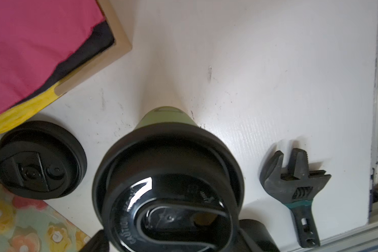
(1) gap between jaw tips and the loose black plastic lid located at (39, 160)?
(a) 23.5 cm
(b) 16.1 cm
Solution: (b)
(2) how far till the fingertips are even with the grey adjustable wrench located at (295, 183)
(a) 86.2 cm
(b) 21.8 cm
(c) 10.9 cm
(d) 43.3 cm
Solution: (c)
(3) How far should you strafe to line up with the grey adjustable wrench located at (295, 183)?
(a) 16.2 cm to the left
(b) 16.2 cm to the right
Solution: (b)
